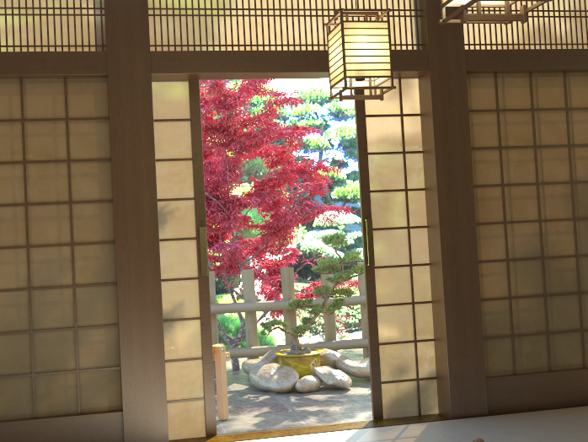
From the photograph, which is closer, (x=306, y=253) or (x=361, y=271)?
(x=361, y=271)

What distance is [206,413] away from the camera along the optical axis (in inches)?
183

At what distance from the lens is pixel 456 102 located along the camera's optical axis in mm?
4909

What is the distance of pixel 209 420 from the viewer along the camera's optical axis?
4.64 m

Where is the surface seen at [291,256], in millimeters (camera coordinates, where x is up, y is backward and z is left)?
(-409, -8779, 38)

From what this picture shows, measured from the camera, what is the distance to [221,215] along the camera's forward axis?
7.53 m

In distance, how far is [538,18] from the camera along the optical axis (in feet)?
17.0

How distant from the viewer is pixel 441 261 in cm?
484

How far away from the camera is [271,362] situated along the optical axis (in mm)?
6906

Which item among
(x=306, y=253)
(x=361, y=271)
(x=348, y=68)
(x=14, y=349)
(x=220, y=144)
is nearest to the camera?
(x=348, y=68)

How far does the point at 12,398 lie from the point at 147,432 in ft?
2.67

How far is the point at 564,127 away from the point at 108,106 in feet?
10.0

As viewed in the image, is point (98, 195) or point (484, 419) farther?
point (484, 419)

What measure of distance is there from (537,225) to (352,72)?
8.00ft

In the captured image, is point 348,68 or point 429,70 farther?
point 429,70

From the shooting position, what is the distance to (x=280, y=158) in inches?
326

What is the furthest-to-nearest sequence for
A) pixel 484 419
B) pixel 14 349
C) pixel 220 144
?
1. pixel 220 144
2. pixel 484 419
3. pixel 14 349

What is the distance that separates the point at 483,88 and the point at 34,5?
2925mm

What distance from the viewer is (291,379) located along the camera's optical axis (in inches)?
251

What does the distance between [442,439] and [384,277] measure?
3.62 feet

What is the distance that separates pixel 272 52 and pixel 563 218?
2.27m

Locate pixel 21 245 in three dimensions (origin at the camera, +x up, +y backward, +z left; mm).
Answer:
(-142, -4314, 1605)

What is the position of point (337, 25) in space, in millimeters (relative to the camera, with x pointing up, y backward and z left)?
(851, -3269, -188)
